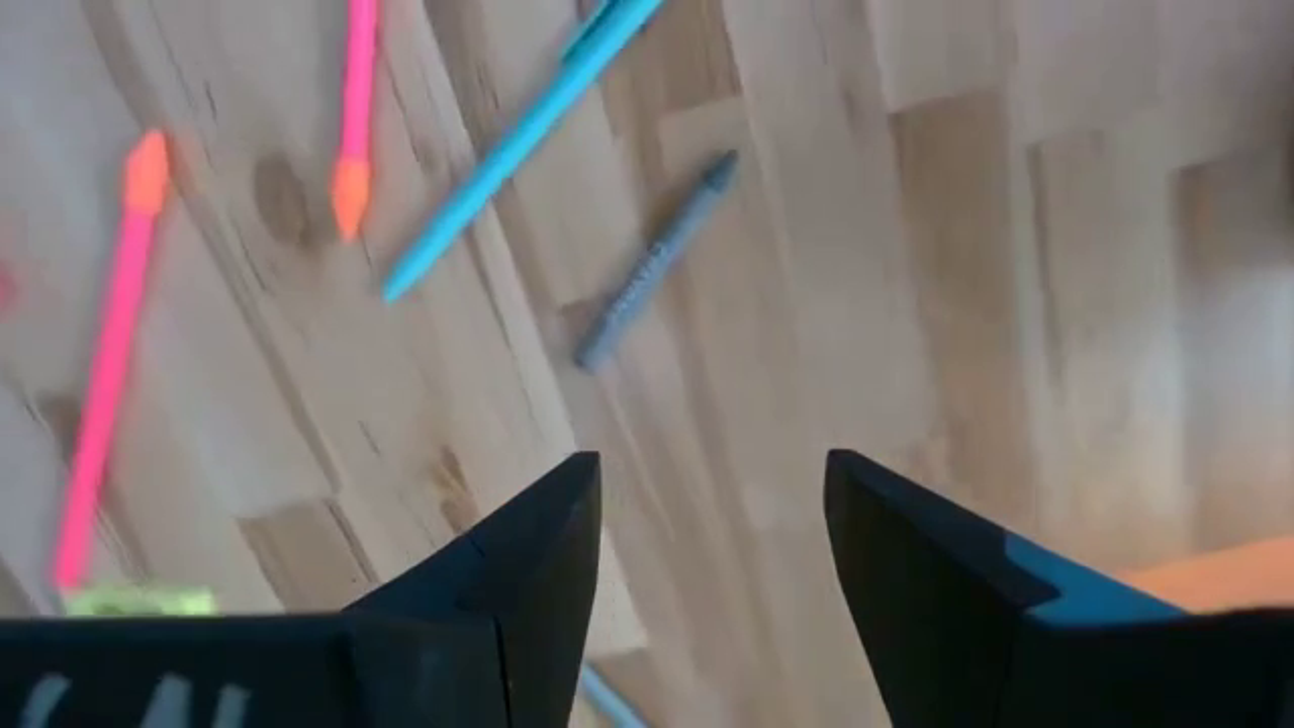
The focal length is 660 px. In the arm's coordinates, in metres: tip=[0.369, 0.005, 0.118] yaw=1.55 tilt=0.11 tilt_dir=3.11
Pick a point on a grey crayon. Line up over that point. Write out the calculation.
Grey crayon: pixel (652, 263)
Where the gripper would land: (689, 327)
Offset right in the image ≈ -0.013 m
Offset up in the image ≈ 0.023 m
Image right, in the arm's axes = (cos(yaw), sin(yaw)) = (cos(1.55), sin(1.55)) = (0.021, 1.000)
Image up, in the arm's axes = (-sin(yaw), cos(yaw)) = (-1.000, 0.021)
Move = offset right × image right + offset up × image up = -0.013 × (0.021, 1.000) + 0.023 × (-1.000, 0.021) = (-0.023, -0.013) m
Goal = tip + move = (0.369, 0.005) + (-0.023, -0.013) = (0.346, -0.008) m
Distance to move = √((-0.023)² + (-0.013)²) = 0.026 m
Lined up before moving (within 0.02 m)? 0.026 ≥ 0.02, so no
